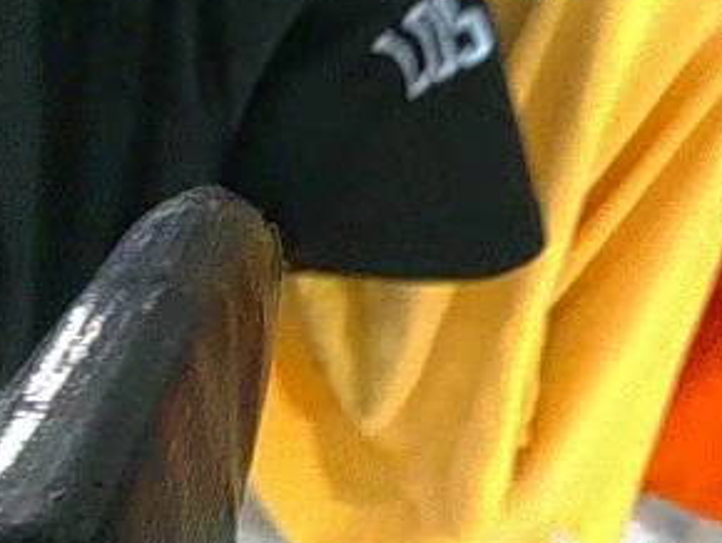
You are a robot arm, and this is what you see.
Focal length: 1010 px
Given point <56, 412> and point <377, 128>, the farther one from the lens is point <377, 128>.
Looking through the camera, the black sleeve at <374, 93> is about twelve inches away.
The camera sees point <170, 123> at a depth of thirteen inches.
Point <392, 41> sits twelve inches from the camera.
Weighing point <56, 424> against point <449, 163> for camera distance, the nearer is point <56, 424>.
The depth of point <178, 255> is three inches.
